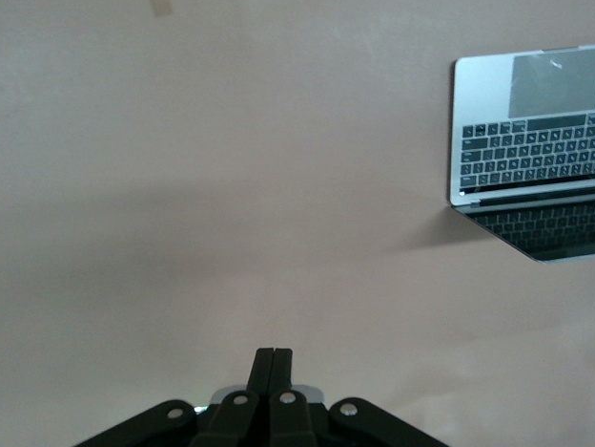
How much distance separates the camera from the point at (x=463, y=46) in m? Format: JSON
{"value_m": 0.508}
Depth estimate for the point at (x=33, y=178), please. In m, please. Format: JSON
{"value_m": 0.513}
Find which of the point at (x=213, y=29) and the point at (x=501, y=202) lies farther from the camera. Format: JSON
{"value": "point at (x=501, y=202)"}
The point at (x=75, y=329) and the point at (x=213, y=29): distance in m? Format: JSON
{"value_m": 0.503}
